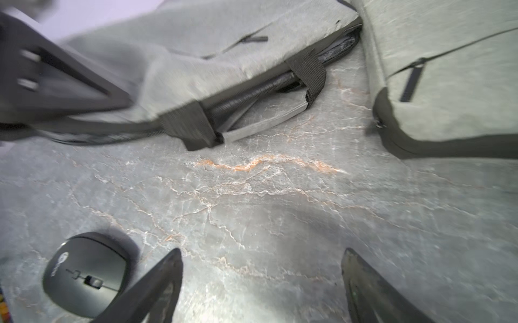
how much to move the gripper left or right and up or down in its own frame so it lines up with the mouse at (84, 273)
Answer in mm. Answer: left 177 millimetres; down 91 millimetres
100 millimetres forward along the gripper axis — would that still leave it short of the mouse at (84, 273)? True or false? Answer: false
